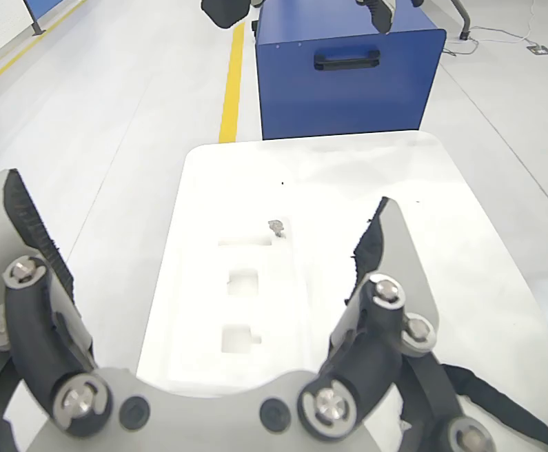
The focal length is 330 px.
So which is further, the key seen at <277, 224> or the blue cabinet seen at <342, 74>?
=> The blue cabinet.
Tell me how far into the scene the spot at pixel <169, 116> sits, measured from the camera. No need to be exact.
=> 197 cm.
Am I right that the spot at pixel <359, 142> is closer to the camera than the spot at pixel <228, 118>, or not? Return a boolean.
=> True
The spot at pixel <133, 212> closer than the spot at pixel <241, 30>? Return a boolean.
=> True
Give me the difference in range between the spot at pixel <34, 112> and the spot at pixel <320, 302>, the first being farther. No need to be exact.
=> 153 cm.
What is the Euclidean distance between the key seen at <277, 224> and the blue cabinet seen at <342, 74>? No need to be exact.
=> 41 cm.
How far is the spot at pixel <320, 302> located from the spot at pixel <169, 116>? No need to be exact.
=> 177 cm.
